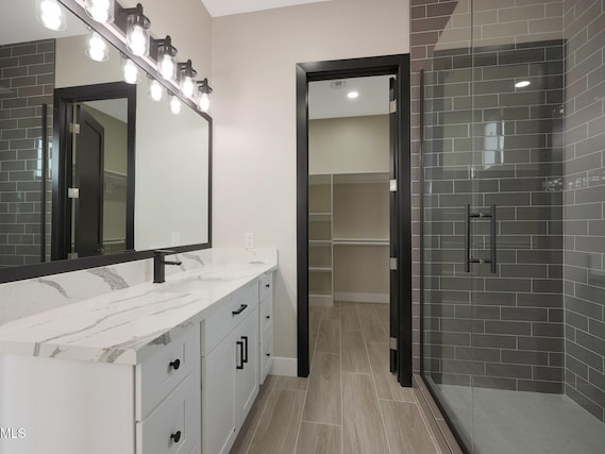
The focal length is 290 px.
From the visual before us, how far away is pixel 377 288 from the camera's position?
14.0 feet

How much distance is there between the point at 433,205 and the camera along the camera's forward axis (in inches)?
81.1

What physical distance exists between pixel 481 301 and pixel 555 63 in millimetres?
1343

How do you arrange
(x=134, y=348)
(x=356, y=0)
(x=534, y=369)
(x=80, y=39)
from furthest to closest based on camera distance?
1. (x=356, y=0)
2. (x=534, y=369)
3. (x=80, y=39)
4. (x=134, y=348)

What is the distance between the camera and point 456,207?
6.03ft

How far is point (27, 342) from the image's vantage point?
0.69 metres

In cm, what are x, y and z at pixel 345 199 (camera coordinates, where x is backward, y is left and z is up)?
(-433, -63, 41)

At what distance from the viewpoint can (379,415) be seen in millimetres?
1778

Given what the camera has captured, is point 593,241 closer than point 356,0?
Yes

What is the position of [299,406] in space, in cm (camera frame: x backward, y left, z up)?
(-182, 2, -114)

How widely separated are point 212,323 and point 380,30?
7.65 feet

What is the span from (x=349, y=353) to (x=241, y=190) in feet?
5.71

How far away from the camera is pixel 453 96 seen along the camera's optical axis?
191 cm

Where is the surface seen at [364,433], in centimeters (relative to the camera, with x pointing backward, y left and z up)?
(-162, -34, -115)

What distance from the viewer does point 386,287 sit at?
4219 mm

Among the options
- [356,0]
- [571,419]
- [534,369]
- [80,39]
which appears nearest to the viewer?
[80,39]

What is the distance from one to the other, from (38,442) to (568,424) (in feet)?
6.63

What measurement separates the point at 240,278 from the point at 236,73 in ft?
5.55

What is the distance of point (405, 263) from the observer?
7.00ft

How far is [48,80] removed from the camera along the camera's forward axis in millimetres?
991

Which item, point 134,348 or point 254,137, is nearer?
point 134,348

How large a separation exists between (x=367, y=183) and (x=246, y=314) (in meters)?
3.19

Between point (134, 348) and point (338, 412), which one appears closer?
point (134, 348)
